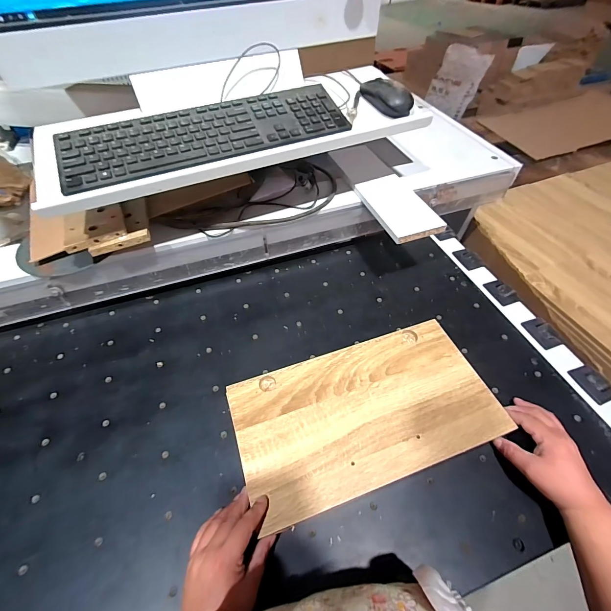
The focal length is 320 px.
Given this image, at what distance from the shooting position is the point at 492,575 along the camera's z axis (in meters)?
0.363

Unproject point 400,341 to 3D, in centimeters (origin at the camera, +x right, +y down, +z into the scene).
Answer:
(15.5, 6.0, 52.2)

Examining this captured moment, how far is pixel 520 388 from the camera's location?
494mm

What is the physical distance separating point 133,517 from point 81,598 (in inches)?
3.30

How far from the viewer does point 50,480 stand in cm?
43.7

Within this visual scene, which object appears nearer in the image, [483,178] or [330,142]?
[330,142]

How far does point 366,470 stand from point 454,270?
17.58 inches

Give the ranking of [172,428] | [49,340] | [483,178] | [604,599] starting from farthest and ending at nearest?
1. [483,178]
2. [49,340]
3. [172,428]
4. [604,599]

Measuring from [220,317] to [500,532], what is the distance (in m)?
0.518

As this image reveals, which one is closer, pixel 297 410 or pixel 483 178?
pixel 297 410

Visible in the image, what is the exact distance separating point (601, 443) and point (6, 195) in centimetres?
110.4

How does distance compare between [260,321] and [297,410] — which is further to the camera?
[260,321]

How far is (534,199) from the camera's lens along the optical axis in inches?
44.11

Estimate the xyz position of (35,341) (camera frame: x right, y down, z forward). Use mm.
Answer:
(-493, 67, 583)

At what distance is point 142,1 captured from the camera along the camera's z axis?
47.2 centimetres

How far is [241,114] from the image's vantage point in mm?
513

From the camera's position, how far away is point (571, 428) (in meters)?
0.455

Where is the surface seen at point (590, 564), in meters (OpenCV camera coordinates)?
(0.296, 0.269, 0.331)

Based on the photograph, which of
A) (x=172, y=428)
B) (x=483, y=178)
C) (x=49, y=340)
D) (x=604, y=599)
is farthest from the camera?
(x=483, y=178)

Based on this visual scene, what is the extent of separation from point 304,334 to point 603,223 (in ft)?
3.558

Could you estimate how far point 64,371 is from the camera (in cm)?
54.3

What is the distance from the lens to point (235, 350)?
0.555 meters

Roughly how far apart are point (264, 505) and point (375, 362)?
24.9 cm
